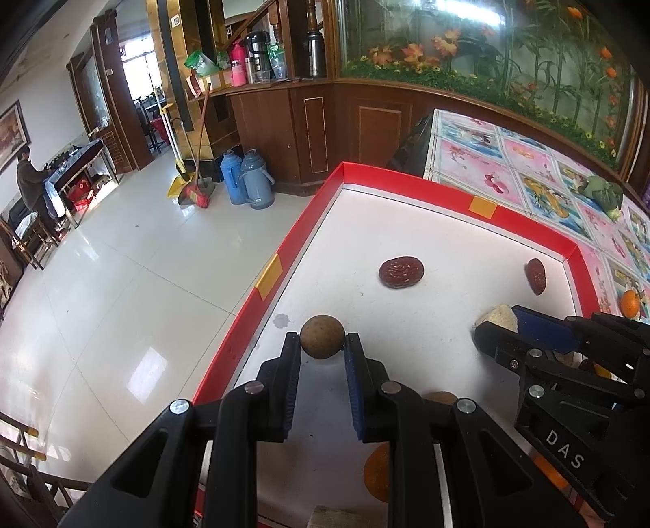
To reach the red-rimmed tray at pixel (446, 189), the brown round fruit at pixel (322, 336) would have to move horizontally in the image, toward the right.
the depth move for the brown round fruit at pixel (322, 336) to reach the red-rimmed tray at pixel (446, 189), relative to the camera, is farther
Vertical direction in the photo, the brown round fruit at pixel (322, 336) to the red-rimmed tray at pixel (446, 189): up.
